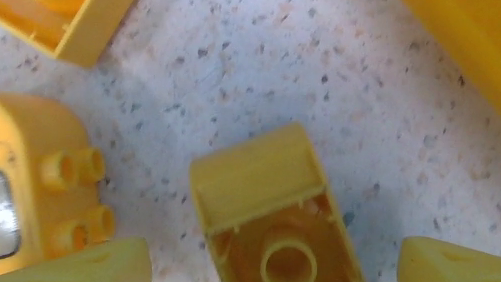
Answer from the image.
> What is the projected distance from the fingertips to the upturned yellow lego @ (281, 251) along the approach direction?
5mm.
